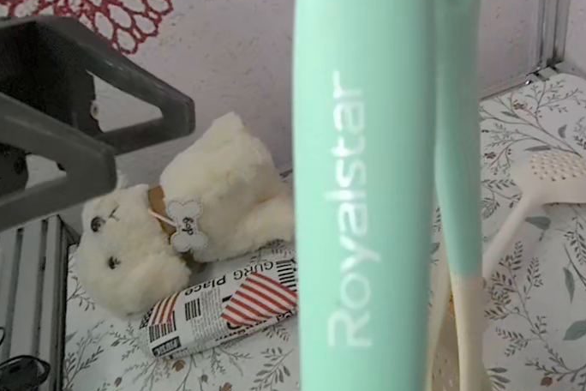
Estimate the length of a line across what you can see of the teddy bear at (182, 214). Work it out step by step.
True size: about 21.9 cm
Edges: (76, 268), (274, 169)
Apparent size = sqrt((274 - 76)^2 + (268 - 169)^2) = 221 px
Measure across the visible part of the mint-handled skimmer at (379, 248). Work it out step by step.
True size: about 1.6 cm
Edges: (296, 248), (428, 249)
Apparent size = sqrt((428 - 296)^2 + (249 - 248)^2) = 132 px
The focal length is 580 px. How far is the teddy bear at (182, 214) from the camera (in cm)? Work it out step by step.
Depth = focal length * true size / apparent size = 580 * 21.9 / 221 = 57.5 cm
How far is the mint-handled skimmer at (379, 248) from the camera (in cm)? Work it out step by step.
Depth = focal length * true size / apparent size = 580 * 1.6 / 132 = 7.0 cm
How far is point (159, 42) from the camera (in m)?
0.681
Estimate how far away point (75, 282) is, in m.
0.650
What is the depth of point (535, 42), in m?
0.900
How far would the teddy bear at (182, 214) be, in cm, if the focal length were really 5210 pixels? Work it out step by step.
Depth = focal length * true size / apparent size = 5210 * 21.9 / 221 = 516.3 cm
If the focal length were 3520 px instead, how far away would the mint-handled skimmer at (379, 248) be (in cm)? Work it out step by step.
Depth = focal length * true size / apparent size = 3520 * 1.6 / 132 = 42.7 cm
